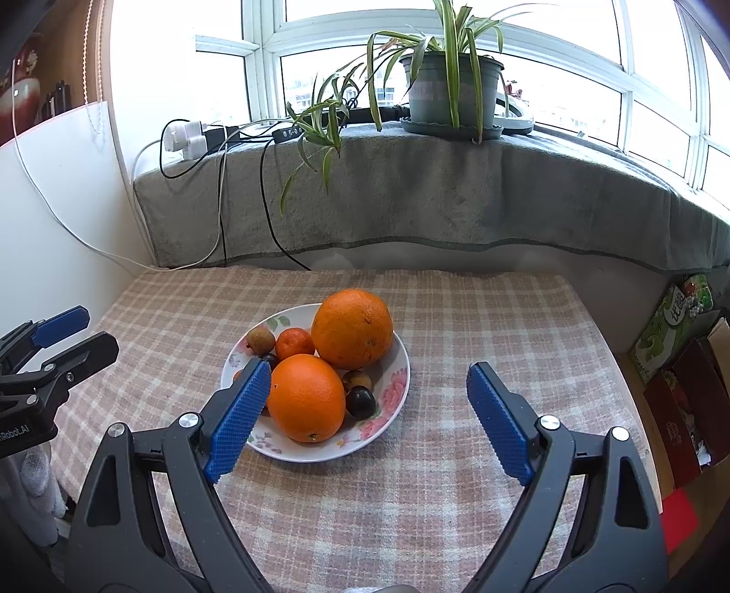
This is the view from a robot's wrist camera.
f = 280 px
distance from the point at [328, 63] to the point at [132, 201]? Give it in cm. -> 90.5
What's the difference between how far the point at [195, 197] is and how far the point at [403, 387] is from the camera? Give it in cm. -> 17.2
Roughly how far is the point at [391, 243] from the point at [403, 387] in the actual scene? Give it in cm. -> 24.9
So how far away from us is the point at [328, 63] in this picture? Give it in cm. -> 85.1
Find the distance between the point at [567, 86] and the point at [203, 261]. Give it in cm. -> 143.0
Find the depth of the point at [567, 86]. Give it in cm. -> 71.6
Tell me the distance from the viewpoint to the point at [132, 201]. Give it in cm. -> 40.9
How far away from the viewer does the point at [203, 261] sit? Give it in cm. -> 48.6
